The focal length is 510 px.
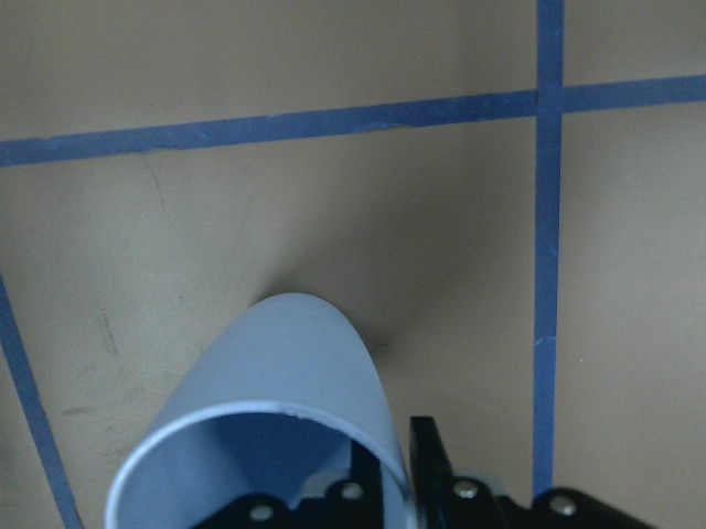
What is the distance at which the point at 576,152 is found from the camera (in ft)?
0.659

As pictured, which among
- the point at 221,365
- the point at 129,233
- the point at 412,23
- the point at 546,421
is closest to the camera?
the point at 221,365

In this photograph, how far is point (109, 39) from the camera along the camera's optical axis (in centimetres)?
18.6

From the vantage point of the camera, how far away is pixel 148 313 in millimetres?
221

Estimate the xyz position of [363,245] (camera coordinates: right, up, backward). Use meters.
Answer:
(0.002, 0.007, -0.212)

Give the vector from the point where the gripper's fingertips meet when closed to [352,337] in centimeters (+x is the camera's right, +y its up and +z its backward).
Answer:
(-1.4, 3.0, -3.8)

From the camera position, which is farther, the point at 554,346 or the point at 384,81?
the point at 554,346

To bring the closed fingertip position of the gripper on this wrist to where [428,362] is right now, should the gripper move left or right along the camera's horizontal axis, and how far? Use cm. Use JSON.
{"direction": "right", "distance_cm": 2.0}

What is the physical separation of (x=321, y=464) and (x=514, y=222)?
0.407 ft

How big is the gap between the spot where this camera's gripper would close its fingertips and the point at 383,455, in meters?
0.029

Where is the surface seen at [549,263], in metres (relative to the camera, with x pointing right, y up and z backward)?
(0.080, -0.001, -0.215)

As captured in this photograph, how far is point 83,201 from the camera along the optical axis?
0.674 ft

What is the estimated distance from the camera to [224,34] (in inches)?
7.35

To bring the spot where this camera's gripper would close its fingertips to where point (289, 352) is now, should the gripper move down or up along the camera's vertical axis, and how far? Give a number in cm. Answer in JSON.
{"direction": "up", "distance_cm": 3.2}

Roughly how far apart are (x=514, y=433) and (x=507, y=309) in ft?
0.213

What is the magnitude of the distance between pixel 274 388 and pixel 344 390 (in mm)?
22

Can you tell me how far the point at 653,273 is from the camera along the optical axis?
8.55 inches

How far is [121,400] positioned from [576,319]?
8.21 inches

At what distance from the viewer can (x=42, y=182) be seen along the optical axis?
0.203 m

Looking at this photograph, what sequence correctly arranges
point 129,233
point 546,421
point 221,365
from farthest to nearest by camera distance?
point 546,421
point 129,233
point 221,365

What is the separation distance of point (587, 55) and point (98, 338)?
0.232 meters

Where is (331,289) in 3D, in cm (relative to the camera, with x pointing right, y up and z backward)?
(-1.2, -1.2, -21.8)

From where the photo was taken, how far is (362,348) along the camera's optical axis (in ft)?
0.660

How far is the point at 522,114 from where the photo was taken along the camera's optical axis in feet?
0.644

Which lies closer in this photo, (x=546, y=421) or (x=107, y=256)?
(x=107, y=256)

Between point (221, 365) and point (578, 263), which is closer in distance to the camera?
point (221, 365)

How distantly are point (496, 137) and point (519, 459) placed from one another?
15.4 cm
